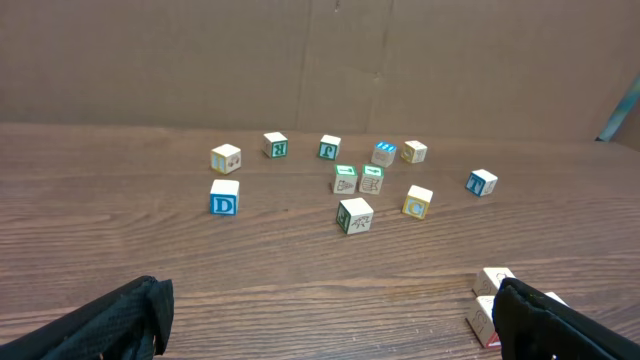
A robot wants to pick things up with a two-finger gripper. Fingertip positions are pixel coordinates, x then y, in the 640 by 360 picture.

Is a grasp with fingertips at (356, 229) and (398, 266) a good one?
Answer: No

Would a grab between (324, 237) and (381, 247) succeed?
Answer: No

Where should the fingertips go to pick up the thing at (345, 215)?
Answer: [[324, 210], [383, 232]]

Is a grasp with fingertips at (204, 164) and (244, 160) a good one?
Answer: Yes

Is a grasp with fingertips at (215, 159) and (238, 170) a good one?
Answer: Yes

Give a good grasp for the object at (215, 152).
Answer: [[207, 159], [238, 173]]

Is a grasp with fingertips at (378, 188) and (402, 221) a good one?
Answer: No

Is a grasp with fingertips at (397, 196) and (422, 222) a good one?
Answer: Yes

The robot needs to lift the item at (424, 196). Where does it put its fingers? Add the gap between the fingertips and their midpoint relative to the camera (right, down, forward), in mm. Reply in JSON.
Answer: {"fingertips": [[397, 201], [433, 213]], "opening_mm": 50, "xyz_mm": [129, 36, 442]}

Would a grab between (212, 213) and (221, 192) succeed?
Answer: Yes

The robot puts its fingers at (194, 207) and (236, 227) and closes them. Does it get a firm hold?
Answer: No

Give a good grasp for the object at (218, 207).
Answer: [[203, 202], [247, 204]]

